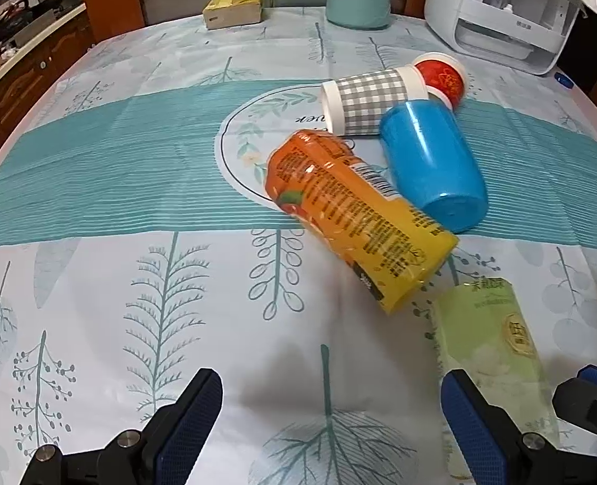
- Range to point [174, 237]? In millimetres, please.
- The estimated depth of point [174, 237] from the camera is 238 mm.
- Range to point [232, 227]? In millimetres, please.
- The estimated depth of point [232, 227] from the camera is 241 mm.
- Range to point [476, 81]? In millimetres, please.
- The estimated depth of point [476, 81] from the camera is 392 mm.
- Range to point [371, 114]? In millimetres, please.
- The estimated depth of point [371, 114] from the camera is 257 mm.
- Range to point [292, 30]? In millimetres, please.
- The estimated depth of point [292, 30] from the camera is 465 mm.
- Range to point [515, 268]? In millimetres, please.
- The estimated depth of point [515, 268] from the camera is 220 mm.
